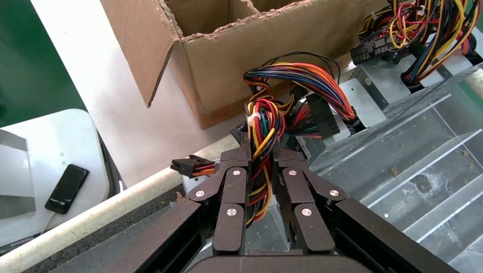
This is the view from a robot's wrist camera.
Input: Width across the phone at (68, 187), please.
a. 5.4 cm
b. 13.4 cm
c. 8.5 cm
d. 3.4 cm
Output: c
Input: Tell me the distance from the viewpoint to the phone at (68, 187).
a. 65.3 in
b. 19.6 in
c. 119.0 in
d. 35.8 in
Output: d
